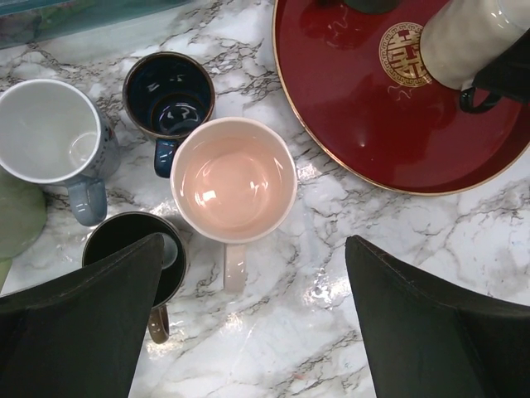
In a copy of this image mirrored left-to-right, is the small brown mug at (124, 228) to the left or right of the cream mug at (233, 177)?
right
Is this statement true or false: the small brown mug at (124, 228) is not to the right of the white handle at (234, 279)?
true
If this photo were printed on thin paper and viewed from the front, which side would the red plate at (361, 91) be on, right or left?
right
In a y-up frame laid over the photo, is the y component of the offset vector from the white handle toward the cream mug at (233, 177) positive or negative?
positive
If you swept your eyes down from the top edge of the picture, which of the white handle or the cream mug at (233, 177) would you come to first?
the cream mug
